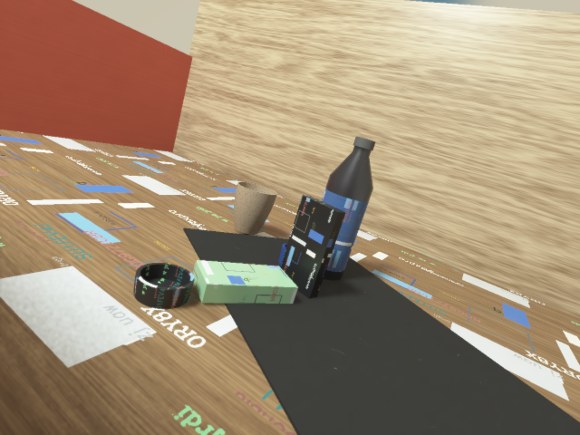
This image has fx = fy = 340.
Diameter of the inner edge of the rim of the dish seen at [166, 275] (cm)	4.9 cm
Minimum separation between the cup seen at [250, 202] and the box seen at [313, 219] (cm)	13.7 cm
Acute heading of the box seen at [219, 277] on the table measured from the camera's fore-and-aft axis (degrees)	59 degrees
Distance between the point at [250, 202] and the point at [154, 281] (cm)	25.3 cm
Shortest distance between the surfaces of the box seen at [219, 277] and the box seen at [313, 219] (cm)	1.9 cm
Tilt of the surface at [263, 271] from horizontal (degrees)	0 degrees
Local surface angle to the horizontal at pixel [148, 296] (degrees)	86 degrees
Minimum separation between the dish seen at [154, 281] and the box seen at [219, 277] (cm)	0.8 cm
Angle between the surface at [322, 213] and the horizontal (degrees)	90 degrees
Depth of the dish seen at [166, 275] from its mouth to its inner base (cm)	1.7 cm
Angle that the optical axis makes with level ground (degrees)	13 degrees
